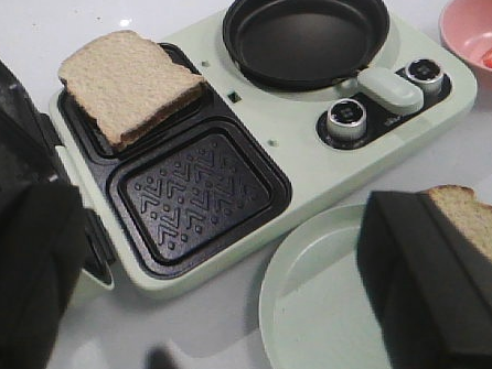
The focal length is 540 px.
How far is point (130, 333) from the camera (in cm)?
44.6
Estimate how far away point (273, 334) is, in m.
0.42
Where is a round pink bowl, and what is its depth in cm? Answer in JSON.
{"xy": [487, 14], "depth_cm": 58.1}
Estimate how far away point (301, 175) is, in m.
0.45
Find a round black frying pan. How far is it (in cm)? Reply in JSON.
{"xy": [303, 31], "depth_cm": 57.0}
